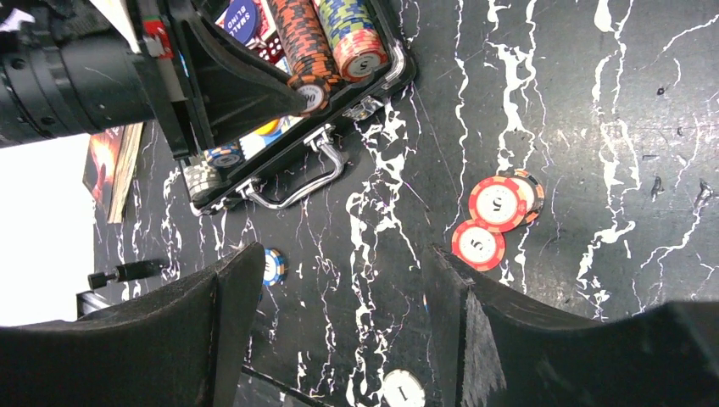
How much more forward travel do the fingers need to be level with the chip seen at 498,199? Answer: 3.4 in
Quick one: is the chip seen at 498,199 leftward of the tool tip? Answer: no
